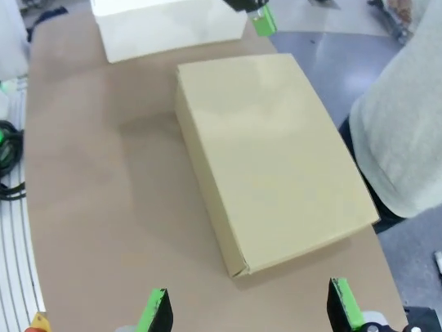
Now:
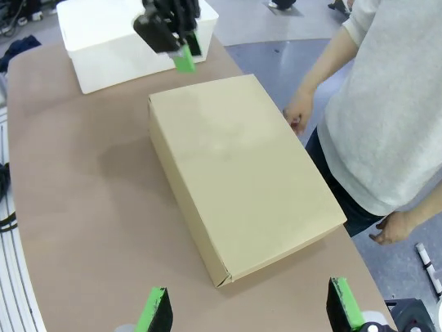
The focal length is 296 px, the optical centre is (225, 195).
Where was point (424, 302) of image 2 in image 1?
[436, 312]
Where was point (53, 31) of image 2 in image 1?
[85, 3]
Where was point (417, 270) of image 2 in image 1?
[433, 278]
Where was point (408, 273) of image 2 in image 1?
[423, 280]
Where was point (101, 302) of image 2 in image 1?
[106, 282]
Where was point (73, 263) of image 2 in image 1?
[80, 238]
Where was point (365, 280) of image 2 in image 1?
[388, 286]
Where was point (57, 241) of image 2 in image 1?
[66, 213]
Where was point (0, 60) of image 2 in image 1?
[29, 30]
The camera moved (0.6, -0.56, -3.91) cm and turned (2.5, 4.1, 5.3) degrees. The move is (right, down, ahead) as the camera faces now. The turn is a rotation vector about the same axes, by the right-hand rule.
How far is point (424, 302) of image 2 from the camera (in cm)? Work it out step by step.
Match in image 1: (436, 312)
Lens distortion: too large to triangulate
Depth by eye ≈ 147.1 cm
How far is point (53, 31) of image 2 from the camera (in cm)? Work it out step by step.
Match in image 1: (85, 3)
Lens distortion: too large to triangulate
Depth by eye ≈ 214.1 cm
